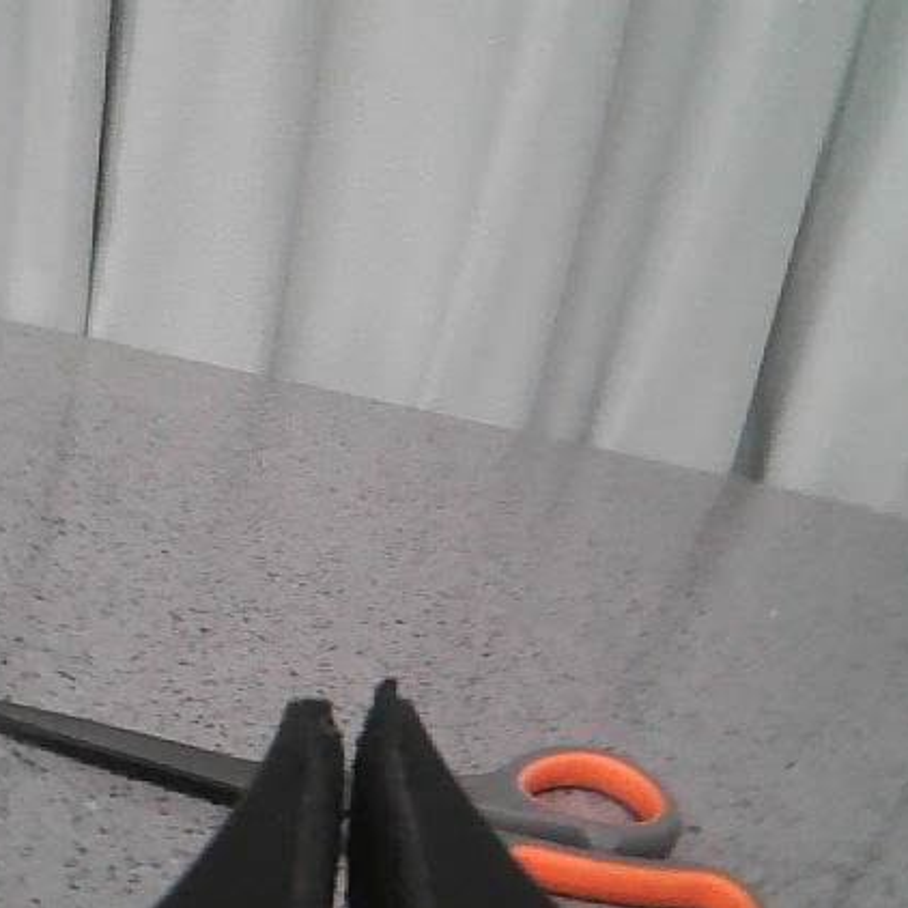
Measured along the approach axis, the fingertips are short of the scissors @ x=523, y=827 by 12 centimeters.
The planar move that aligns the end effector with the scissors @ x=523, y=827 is 4 centimeters to the right and 10 centimeters down.
